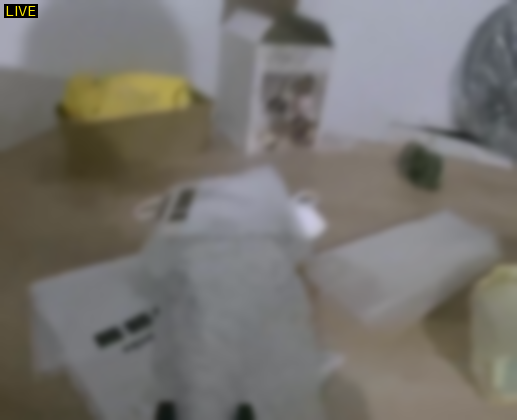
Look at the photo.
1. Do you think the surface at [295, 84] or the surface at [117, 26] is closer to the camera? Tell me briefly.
The surface at [295, 84], I think.
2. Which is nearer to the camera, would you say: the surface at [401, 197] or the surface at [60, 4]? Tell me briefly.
The surface at [401, 197], by the look of it.
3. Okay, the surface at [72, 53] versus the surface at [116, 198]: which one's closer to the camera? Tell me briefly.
Going with the surface at [116, 198].
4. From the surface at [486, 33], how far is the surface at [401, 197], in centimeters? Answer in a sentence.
I'd say 52.1 cm.
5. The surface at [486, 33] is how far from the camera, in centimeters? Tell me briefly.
Roughly 66.2 cm.
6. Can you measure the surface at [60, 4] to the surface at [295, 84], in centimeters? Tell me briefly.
44.9 cm or so.
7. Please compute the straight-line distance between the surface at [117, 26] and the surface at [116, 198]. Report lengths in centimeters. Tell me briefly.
Just about 42.2 cm.
